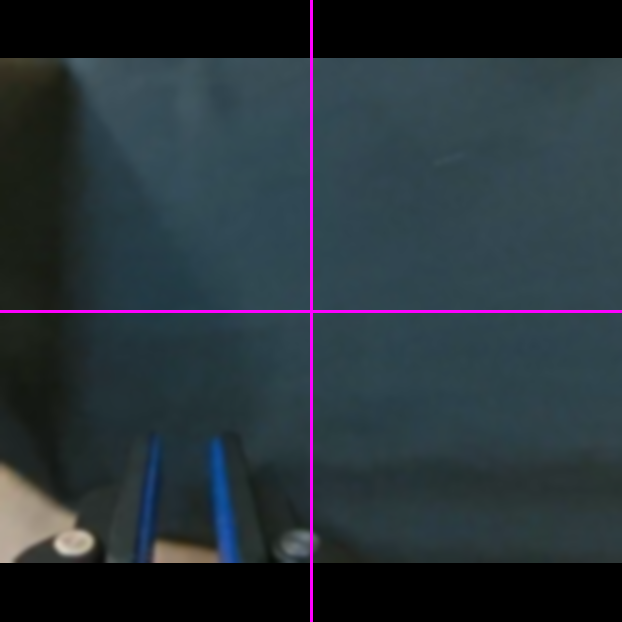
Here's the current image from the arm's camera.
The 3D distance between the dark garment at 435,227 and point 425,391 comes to 4.6 cm.
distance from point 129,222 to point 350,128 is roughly 8.5 cm
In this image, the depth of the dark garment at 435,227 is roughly 14.3 cm.
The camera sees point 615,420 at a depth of 10.7 cm.
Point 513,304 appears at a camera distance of 12.8 cm.
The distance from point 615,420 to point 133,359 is 14.1 cm.
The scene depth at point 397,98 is 15.9 cm.
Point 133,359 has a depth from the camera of 15.4 cm.
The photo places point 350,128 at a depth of 16.1 cm.
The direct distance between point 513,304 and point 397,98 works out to 7.8 cm.
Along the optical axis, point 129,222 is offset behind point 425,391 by 4.6 cm.
